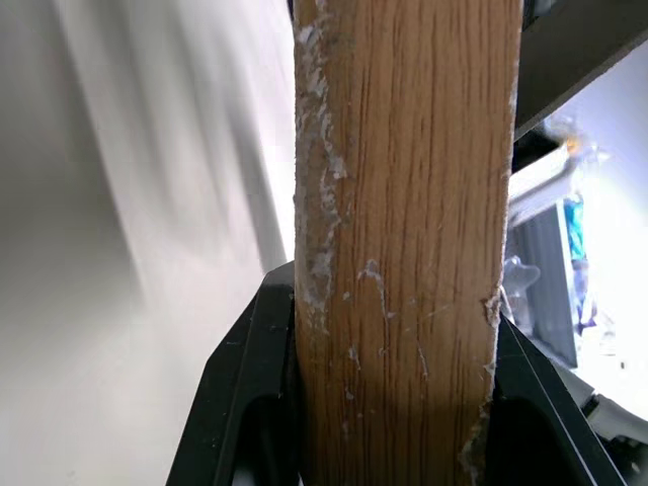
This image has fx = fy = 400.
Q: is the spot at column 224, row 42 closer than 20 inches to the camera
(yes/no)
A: Yes.
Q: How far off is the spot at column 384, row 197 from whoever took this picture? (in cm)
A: 5.8 centimeters.
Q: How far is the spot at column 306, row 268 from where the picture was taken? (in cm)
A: 6.1 centimeters.
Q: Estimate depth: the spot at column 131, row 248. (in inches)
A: 5.5 inches.
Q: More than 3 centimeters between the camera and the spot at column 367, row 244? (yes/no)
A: Yes.
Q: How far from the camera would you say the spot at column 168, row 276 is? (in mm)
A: 160 millimeters.
